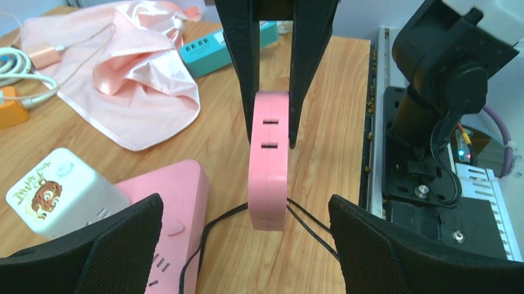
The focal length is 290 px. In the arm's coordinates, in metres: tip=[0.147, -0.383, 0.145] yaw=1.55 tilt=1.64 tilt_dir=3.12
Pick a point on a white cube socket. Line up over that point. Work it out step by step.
White cube socket: at (63, 197)
Spot straight below the gripper: (253, 291)
Gap right in the picture ~ -0.133 m
Gap up in the picture ~ 0.031 m
Picture right, in the arm's axes = (cos(yaw), sin(yaw)) = (cos(1.55), sin(1.55)) = (0.021, 1.000)
Picture up, in the arm's axes = (-sin(yaw), cos(yaw)) = (-1.000, 0.021)
Move = gap right * picture right + gap up * picture up = -0.133 * (0.021, 1.000) + 0.031 * (-1.000, 0.021) = (-0.034, -0.132) m
Goal = tip + move = (0.147, -0.383) + (-0.034, -0.132) = (0.113, -0.515) m
Distance to move = sqrt((-0.034)**2 + (-0.132)**2) = 0.136 m
Lined up already (within 0.02 m)? 0.136 >= 0.02, so no
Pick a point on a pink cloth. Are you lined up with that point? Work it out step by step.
Pink cloth: at (131, 89)
Spot straight below the gripper: (253, 291)
Gap right in the picture ~ -0.180 m
Gap up in the picture ~ 0.278 m
Picture right, in the arm's axes = (cos(yaw), sin(yaw)) = (cos(1.55), sin(1.55)) = (0.021, 1.000)
Picture up, in the arm's axes = (-sin(yaw), cos(yaw)) = (-1.000, 0.021)
Move = gap right * picture right + gap up * picture up = -0.180 * (0.021, 1.000) + 0.278 * (-1.000, 0.021) = (-0.282, -0.174) m
Goal = tip + move = (0.147, -0.383) + (-0.282, -0.174) = (-0.135, -0.557) m
Distance to move = sqrt((-0.282)**2 + (-0.174)**2) = 0.331 m
Lined up (within 0.02 m)? 0.331 >= 0.02, so no
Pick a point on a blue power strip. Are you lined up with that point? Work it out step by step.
Blue power strip: at (204, 53)
Spot straight below the gripper: (253, 291)
Gap right in the picture ~ -0.074 m
Gap up in the picture ~ 0.332 m
Picture right, in the arm's axes = (cos(yaw), sin(yaw)) = (cos(1.55), sin(1.55)) = (0.021, 1.000)
Picture up, in the arm's axes = (-sin(yaw), cos(yaw)) = (-1.000, 0.021)
Move = gap right * picture right + gap up * picture up = -0.074 * (0.021, 1.000) + 0.332 * (-1.000, 0.021) = (-0.334, -0.067) m
Goal = tip + move = (0.147, -0.383) + (-0.334, -0.067) = (-0.187, -0.450) m
Distance to move = sqrt((-0.334)**2 + (-0.067)**2) = 0.341 m
Lined up (within 0.02 m)? 0.341 >= 0.02, so no
